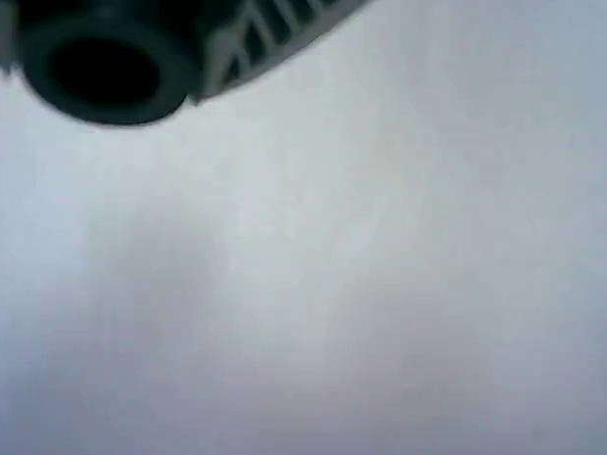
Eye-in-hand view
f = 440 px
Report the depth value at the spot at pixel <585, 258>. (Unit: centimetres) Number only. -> 18.2
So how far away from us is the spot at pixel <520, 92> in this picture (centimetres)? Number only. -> 15.3
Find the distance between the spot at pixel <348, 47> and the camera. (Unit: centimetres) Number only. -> 14.8
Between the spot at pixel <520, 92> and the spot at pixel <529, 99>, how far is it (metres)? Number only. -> 0.004
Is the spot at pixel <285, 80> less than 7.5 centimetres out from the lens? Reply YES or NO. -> NO
